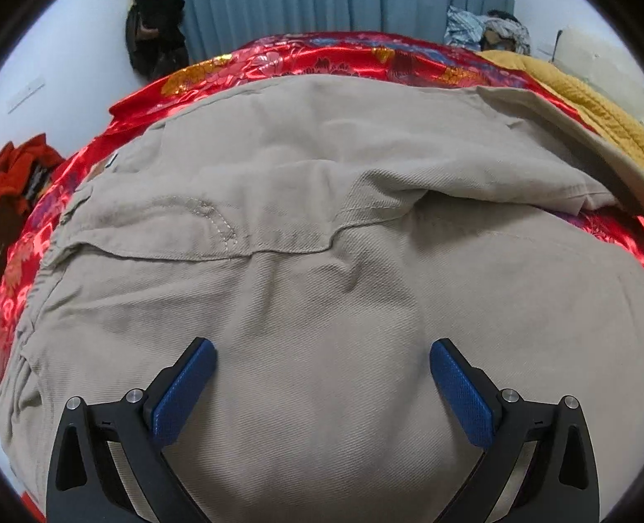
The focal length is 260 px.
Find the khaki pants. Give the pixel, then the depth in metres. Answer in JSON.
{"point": [324, 284], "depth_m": 0.097}
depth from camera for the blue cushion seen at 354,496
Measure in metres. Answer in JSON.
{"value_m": null}
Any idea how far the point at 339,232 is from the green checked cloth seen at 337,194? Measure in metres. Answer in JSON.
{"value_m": null}
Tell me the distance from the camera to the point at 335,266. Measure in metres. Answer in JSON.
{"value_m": 0.100}
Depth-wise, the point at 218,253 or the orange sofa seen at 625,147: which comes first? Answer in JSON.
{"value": null}
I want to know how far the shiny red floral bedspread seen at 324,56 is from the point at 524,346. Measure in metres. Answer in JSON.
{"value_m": 0.366}
